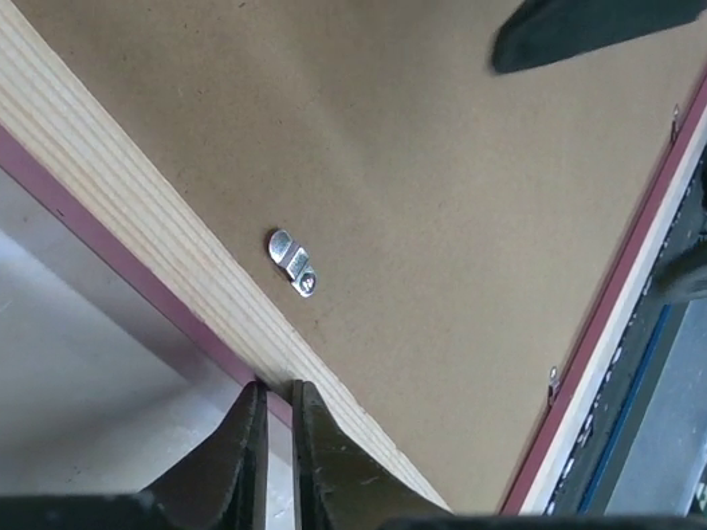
The TCP must translate sideways to align with the small metal clip at <287, 254>, by 0.2 centimetres right.
The forward offset of the small metal clip at <287, 254> from the gripper's fingertips along the tool axis is 3.2 centimetres.
